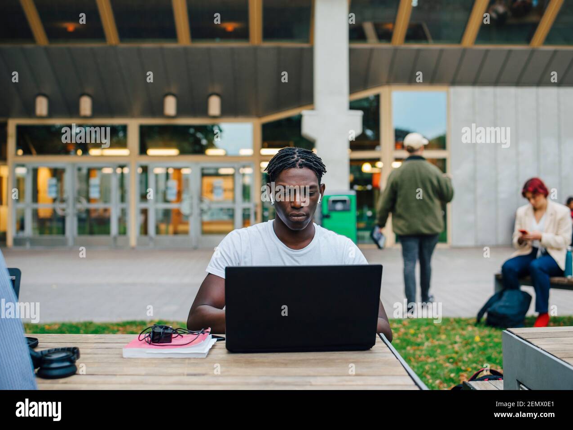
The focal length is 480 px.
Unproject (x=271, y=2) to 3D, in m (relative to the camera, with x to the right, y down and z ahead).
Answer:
(-0.33, -4.64, 10.48)

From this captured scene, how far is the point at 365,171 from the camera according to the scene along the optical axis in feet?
39.9

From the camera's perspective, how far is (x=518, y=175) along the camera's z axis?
1209 cm

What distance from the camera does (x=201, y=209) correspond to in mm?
12837

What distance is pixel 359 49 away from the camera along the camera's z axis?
11.1m

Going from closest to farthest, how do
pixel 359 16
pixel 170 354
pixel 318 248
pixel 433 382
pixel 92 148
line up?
pixel 170 354 → pixel 318 248 → pixel 433 382 → pixel 359 16 → pixel 92 148

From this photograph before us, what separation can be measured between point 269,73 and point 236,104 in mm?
1300

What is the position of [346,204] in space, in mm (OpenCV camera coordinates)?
(1059, -191, 8456)

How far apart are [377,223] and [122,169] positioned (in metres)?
9.07

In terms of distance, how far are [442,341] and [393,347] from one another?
294cm

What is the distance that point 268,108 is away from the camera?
12.5m

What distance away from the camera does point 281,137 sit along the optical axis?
1272cm

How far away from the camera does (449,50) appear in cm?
1124

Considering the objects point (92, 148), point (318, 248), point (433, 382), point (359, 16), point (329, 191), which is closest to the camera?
point (318, 248)

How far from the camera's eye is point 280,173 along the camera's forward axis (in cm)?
225

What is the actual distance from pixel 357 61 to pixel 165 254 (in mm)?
6389

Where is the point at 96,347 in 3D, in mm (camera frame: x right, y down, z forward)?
(-687, 479, 1731)

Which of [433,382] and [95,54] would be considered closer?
[433,382]

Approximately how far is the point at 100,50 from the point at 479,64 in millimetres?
9023

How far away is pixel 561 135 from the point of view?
12184 mm

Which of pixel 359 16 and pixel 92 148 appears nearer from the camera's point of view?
pixel 359 16

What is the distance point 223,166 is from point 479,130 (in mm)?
6744
